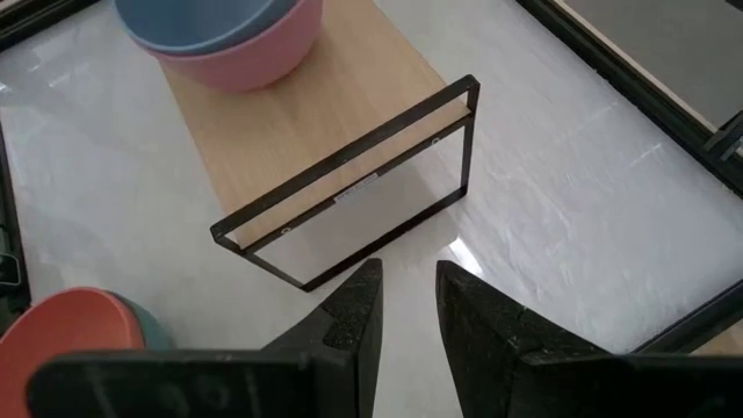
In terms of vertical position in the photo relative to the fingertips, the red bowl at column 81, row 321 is further down.
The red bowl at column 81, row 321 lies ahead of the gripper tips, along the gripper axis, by 188 mm.
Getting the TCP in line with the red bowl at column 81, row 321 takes 287 mm to the left and 163 mm down.
